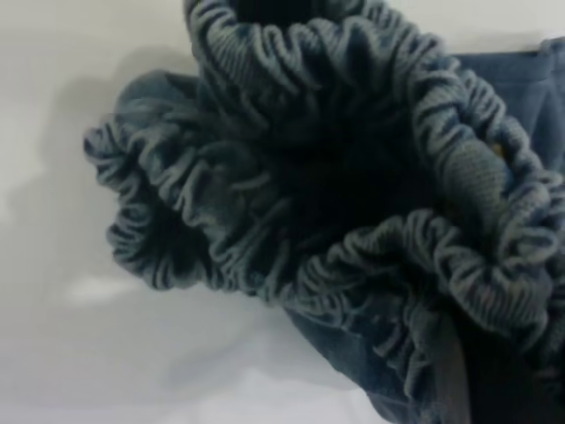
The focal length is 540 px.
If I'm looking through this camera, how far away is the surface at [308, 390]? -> Looks like 35.9 centimetres.
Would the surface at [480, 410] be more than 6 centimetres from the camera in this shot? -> Yes
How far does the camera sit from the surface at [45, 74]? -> Its depth is about 30.1 centimetres.
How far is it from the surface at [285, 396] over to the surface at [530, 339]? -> roughly 27.1 centimetres
